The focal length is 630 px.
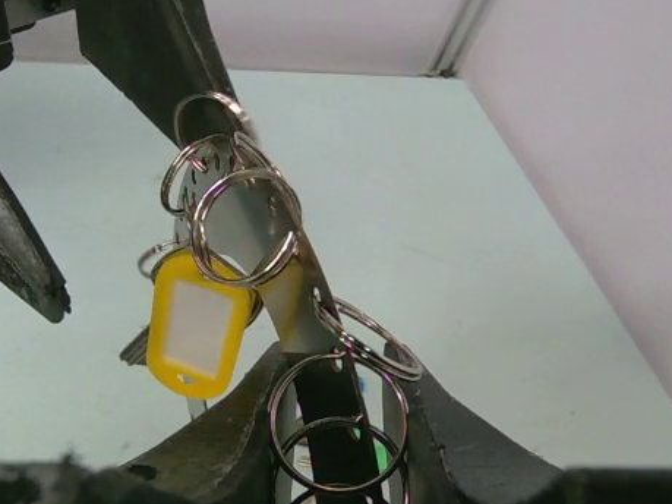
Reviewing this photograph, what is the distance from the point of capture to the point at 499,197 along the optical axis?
0.774 meters

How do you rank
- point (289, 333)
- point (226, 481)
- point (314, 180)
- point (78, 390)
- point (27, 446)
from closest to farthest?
point (226, 481) < point (289, 333) < point (27, 446) < point (78, 390) < point (314, 180)

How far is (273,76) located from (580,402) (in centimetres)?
51.2

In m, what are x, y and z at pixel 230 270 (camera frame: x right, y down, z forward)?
(-0.023, 0.004, 0.138)

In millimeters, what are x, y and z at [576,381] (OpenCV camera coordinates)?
(242, 131, 625)

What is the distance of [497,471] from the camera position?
0.073 metres

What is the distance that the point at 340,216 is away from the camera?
0.670 metres

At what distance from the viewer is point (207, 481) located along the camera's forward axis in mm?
68

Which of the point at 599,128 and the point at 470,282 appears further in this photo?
the point at 599,128

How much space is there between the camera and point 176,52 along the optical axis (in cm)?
14.7

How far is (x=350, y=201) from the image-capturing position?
0.688 meters

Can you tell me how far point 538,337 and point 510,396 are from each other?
0.087 m

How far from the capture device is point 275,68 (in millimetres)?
879

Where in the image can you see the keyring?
[243, 229]

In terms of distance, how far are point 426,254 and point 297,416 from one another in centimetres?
56.1

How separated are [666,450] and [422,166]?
405 mm

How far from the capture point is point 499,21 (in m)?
0.861

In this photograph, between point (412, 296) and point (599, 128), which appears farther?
point (599, 128)
